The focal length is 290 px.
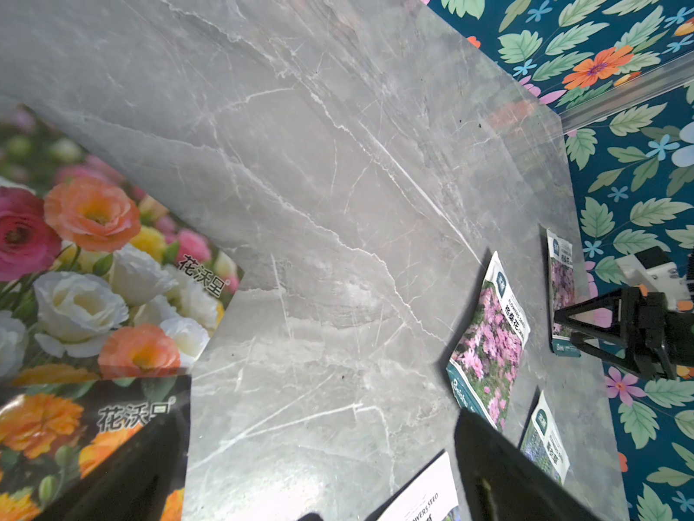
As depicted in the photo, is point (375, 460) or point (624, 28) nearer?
point (375, 460)

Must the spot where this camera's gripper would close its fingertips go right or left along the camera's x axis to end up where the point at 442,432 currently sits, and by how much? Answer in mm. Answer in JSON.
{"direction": "right", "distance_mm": 90}

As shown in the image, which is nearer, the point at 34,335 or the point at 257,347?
the point at 34,335

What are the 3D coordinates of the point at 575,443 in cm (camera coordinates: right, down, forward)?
(32.3, 24.4, 44.1)

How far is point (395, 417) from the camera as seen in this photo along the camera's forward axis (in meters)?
0.23

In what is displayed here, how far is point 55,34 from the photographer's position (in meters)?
0.13

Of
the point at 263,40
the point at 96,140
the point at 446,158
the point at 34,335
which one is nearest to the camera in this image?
the point at 34,335

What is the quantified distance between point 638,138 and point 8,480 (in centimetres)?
86.5

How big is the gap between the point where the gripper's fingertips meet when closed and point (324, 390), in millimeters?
103

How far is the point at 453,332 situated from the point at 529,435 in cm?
17.8

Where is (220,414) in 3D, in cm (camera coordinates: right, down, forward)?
(-6.8, 7.7, 15.0)

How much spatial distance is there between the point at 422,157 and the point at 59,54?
27.6 centimetres

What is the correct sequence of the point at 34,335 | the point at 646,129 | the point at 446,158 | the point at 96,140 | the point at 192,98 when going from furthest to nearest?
the point at 646,129, the point at 446,158, the point at 192,98, the point at 96,140, the point at 34,335

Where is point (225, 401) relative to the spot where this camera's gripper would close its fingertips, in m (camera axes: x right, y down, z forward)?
(-0.058, 0.021, 0.058)

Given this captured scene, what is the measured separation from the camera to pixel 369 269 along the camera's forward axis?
9.24 inches

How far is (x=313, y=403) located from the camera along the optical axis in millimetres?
186

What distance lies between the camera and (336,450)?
192 millimetres

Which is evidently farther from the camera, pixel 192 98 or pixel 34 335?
pixel 192 98

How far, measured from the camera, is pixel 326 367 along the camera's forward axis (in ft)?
0.64

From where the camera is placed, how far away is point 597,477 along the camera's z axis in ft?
1.53

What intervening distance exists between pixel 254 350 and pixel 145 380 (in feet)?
0.18

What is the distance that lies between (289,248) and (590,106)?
0.71 m

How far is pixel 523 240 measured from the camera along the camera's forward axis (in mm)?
430

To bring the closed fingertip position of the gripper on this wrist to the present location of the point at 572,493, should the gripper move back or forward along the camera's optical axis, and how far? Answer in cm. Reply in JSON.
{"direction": "back", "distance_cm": 3.0}

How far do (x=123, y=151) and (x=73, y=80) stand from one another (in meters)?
0.04

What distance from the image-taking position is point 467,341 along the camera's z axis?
28.7 centimetres

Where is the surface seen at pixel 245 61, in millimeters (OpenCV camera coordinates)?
(-69, -125, 190)
